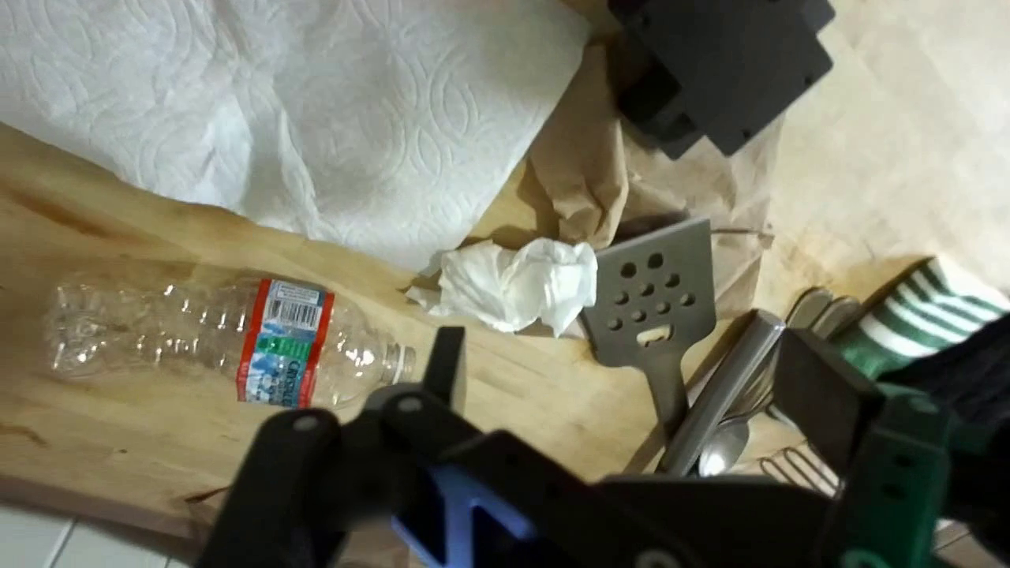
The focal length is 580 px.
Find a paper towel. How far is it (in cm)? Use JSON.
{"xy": [316, 118], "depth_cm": 28.3}
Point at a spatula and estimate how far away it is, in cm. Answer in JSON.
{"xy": [647, 295], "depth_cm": 37.3}
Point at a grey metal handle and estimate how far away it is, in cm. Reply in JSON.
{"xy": [726, 386], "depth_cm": 42.7}
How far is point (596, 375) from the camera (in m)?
0.430
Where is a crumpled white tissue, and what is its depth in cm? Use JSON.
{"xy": [517, 285], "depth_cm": 32.8}
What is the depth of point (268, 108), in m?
0.278
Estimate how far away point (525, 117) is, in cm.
29.5
